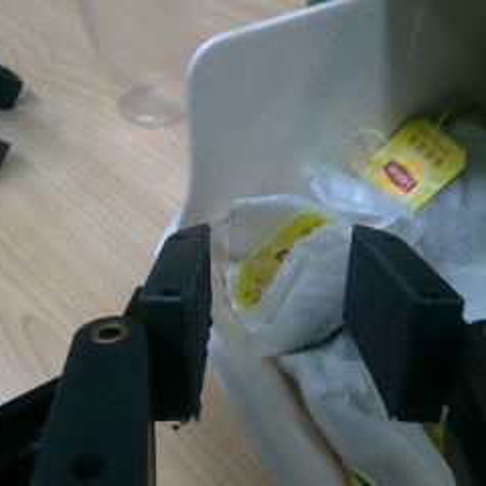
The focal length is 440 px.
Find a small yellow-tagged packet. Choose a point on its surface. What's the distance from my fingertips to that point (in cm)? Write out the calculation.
Where the fingertips would meet: at (271, 268), depth ≈ 11.2 cm
Small yellow-tagged packet: at (420, 160), depth ≈ 15.0 cm
Ahead = object depth - fingertip depth = 15.0 - 11.2 = 3.8 cm
Right of the fingertips ≈ 5.4 cm
Down from the fingertips ≈ -3.4 cm
Straight-line distance = sqrt(ahead^2 + right^2 + down^2) = sqrt(3.8^2 + 5.4^2 + (-3.4)^2) = 7.4 cm
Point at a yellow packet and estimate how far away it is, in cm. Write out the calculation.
Position in the image: (260, 268)
Edges: (237, 295), (310, 213)
Size in pixels = sqrt((310 - 237)^2 + (295 - 213)^2) = 110 px
Real size ≈ 3.6 cm
Depth = focal length * real size / size in pixels = 440 * 3.6 / 110 = 14.4 cm
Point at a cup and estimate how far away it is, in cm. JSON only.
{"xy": [136, 27], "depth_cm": 21.1}
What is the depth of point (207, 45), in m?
0.102
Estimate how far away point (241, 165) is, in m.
0.134
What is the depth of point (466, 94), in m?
0.164
